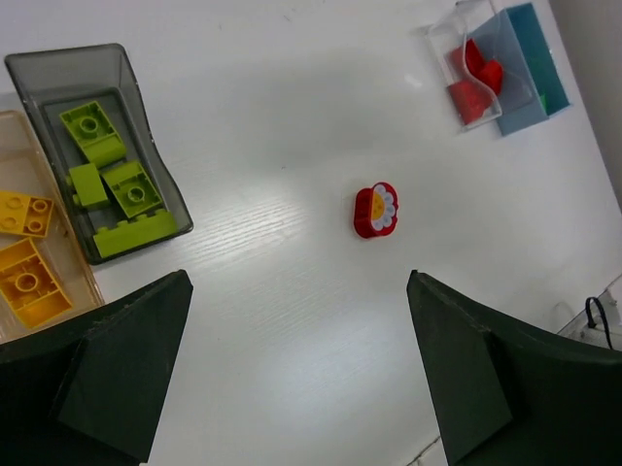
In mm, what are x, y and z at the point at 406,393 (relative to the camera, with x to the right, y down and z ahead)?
(110, 192, 453)

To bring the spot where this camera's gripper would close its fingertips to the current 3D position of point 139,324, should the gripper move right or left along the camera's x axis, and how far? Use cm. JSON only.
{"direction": "left", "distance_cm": 4.3}

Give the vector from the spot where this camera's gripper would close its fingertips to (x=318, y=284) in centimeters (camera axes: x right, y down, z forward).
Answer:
(1.1, 3.8, 27.1)

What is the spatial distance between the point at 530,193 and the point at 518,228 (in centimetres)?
7.0

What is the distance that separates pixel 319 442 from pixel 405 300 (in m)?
0.189

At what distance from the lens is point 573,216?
65.5cm

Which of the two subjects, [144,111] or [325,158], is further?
[325,158]

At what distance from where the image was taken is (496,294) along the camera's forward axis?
1.783 ft

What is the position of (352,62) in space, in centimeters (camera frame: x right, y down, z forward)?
(4.8, -21.7, 48.2)

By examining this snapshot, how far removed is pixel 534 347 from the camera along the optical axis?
0.237 ft

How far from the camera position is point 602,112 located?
0.742 m

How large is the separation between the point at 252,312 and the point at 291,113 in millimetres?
225

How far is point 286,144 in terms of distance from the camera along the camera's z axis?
0.425m

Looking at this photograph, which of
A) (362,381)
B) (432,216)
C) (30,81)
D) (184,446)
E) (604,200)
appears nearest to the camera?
(30,81)

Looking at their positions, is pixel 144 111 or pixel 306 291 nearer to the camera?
pixel 144 111

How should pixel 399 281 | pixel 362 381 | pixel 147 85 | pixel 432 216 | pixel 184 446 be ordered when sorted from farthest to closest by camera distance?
1. pixel 432 216
2. pixel 399 281
3. pixel 362 381
4. pixel 147 85
5. pixel 184 446

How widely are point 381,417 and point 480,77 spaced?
1.543ft

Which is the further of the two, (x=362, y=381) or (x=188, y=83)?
(x=362, y=381)

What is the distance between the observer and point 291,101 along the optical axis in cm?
43.5

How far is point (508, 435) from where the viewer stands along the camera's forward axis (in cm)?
7.5

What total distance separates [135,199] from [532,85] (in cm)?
53.5

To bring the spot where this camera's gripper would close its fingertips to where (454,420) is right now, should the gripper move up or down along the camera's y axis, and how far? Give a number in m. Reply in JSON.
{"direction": "down", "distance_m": 0.032}

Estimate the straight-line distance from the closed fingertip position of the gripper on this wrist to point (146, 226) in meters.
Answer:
0.215

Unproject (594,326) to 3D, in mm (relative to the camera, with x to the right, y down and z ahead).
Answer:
(449, 150, 605)

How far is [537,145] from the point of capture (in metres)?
0.636

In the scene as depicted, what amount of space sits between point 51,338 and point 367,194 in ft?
1.247

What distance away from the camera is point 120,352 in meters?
0.097
